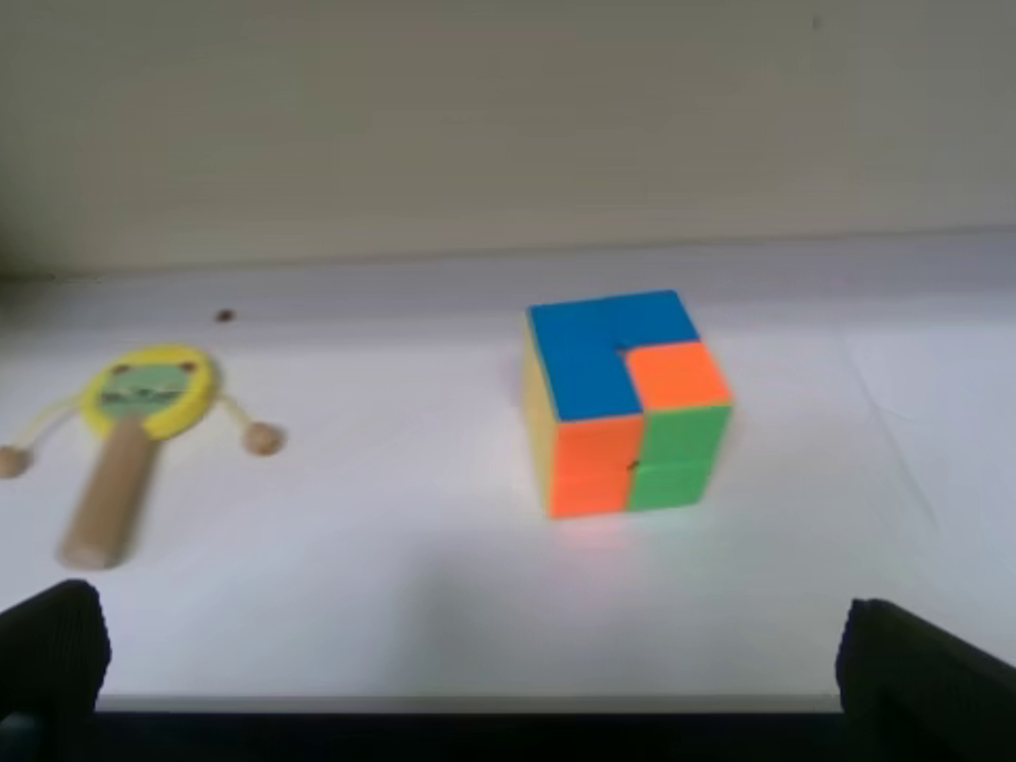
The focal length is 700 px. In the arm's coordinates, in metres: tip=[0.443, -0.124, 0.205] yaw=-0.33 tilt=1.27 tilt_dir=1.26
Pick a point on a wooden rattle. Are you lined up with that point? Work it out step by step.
Wooden rattle: at (125, 458)
Going straight down, the gripper lands: below the picture
Offset right in the picture ≈ -0.124 m
Offset up in the picture ≈ 0.108 m
Picture right, in the arm's axes = (cos(yaw), sin(yaw)) = (cos(-0.33), sin(-0.33)) = (0.946, -0.324)
Picture up, in the arm's axes = (-sin(yaw), cos(yaw)) = (0.324, 0.946)
Move = offset right × picture right + offset up × picture up = -0.124 × (0.946, -0.324) + 0.108 × (0.324, 0.946) = (-0.082, 0.142) m
Target = tip + move = (0.443, -0.124) + (-0.082, 0.142) = (0.361, 0.018) m
Length of the move = √((-0.082)² + 0.142²) = 0.164 m
Lined up (within 0.02 m)? 0.164 ≥ 0.02, so no
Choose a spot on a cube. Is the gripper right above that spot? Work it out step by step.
Cube: at (631, 407)
Going straight down, the gripper lands: below the picture
Offset right in the picture ≈ 0.050 m
Offset up in the picture ≈ 0.089 m
Picture right, in the arm's axes = (cos(yaw), sin(yaw)) = (cos(-0.33), sin(-0.33)) = (0.946, -0.324)
Picture up, in the arm's axes = (-sin(yaw), cos(yaw)) = (0.324, 0.946)
Move = offset right × picture right + offset up × picture up = 0.050 × (0.946, -0.324) + 0.089 × (0.324, 0.946) = (0.076, 0.068) m
Target = tip + move = (0.443, -0.124) + (0.076, 0.068) = (0.519, -0.056) m
Length of the move = √(0.076² + 0.068²) = 0.102 m
Lined up (within 0.02 m)? 0.102 ≥ 0.02, so no
